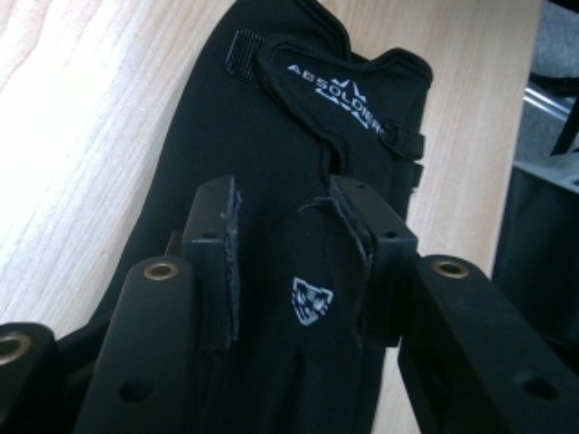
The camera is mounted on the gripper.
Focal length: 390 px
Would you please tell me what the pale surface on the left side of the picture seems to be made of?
It seems to be made of light wood or a wood-look laminate.
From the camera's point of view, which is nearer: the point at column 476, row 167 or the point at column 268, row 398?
The point at column 268, row 398.
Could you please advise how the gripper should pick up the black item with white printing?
Gently pinch a fold of the soft material between the jaws, then lift it slowly so the strap doesn't snag.
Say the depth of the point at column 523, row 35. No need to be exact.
0.24 m.
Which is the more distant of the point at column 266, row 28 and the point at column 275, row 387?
The point at column 266, row 28.
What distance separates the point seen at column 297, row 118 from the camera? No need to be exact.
0.16 m.
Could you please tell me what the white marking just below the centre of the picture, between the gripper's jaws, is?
A small shield-shaped logo
